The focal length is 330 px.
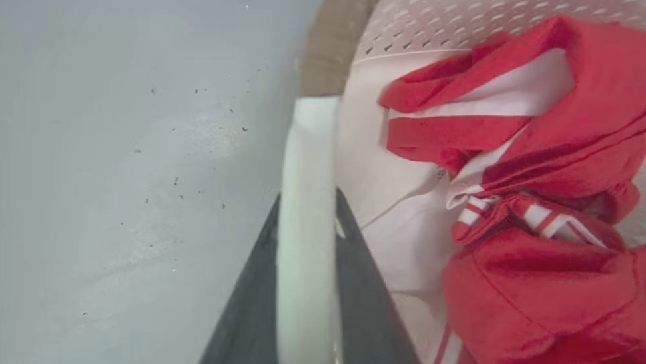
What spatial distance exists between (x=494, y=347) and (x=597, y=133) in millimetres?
131

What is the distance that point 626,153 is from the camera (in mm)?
185

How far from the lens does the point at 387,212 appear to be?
0.791 ft

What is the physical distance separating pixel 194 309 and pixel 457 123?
0.220m

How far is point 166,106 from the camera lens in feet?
0.738

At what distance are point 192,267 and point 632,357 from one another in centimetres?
25.8

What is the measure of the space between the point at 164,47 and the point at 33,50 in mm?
87

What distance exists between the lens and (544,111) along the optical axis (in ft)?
0.547

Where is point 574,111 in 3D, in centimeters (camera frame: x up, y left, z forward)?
(3.6, -12.7, 16.2)

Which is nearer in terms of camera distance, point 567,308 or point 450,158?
point 567,308

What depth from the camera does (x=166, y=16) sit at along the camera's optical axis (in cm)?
21.3

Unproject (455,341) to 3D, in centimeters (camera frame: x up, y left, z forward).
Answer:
(-10.2, -8.4, 20.9)

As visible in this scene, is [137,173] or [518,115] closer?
[518,115]

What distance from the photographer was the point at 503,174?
7.68 inches

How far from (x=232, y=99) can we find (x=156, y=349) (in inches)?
7.57

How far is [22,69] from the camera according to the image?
0.679 feet

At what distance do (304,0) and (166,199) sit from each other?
6.47 inches

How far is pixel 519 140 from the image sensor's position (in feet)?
0.581

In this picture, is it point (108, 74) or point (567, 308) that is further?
point (108, 74)

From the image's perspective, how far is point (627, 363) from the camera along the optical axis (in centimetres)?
16.0

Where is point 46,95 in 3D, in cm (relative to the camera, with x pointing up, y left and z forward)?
(5.9, 18.8, 21.3)
